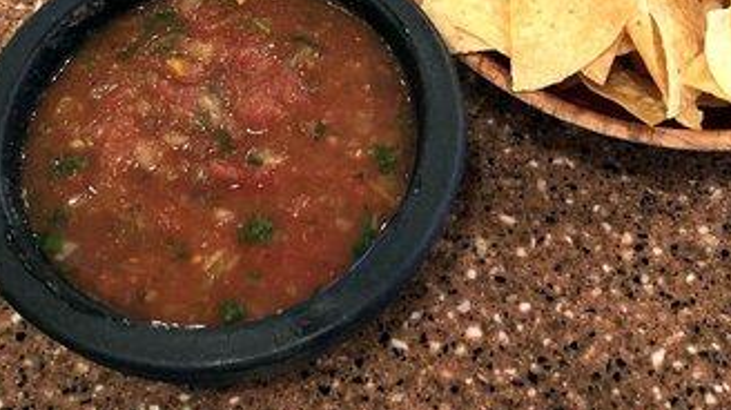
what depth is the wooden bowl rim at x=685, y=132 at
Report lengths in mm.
505 millimetres

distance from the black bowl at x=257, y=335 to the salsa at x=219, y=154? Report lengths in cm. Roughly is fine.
5 centimetres

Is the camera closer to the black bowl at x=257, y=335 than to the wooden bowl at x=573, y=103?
yes

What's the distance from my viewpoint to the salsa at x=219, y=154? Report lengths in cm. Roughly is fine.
48 centimetres

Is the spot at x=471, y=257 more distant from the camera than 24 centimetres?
yes

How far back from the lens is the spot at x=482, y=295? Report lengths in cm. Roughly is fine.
52 centimetres

